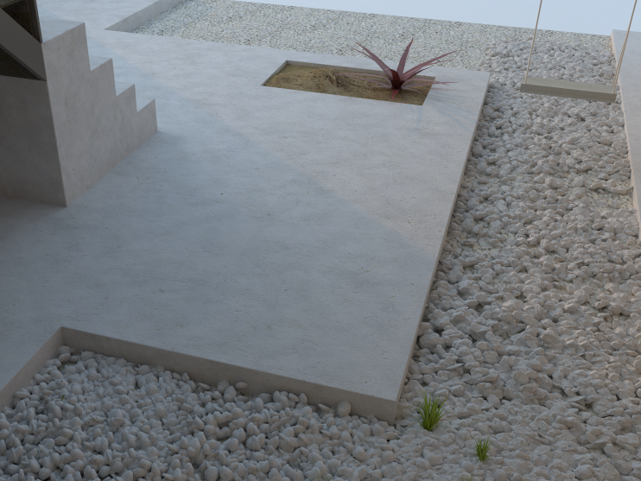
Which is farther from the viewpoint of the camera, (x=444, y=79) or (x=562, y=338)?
(x=444, y=79)

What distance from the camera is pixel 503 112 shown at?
192 inches

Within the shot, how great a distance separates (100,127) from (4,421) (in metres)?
1.70

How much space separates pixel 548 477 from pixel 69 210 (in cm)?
226

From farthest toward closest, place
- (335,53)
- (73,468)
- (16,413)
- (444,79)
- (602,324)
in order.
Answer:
(335,53), (444,79), (602,324), (16,413), (73,468)

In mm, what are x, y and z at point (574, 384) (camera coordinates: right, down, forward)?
(861, 492, 2628)

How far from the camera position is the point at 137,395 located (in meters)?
2.45

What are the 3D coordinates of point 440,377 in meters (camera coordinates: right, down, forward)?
(0.41, 0.47, 2.63)

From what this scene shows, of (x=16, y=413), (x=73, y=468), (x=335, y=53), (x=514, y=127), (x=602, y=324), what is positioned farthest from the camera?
(x=335, y=53)

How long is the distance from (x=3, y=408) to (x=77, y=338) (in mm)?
370

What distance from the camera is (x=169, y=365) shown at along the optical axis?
8.46ft

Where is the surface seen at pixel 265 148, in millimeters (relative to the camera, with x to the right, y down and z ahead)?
(-289, -483, 4012)

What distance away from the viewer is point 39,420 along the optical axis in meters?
2.29

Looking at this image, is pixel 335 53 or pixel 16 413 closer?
pixel 16 413

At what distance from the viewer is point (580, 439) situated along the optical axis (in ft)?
7.94

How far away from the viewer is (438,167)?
3884mm

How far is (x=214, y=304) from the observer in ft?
9.14

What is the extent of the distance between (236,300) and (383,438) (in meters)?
0.79

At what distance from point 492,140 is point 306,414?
2.50 metres

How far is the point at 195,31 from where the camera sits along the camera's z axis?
622 centimetres

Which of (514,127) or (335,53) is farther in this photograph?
(335,53)

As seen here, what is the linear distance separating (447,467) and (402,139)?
89.5 inches

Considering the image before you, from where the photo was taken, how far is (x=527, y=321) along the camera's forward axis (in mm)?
2889
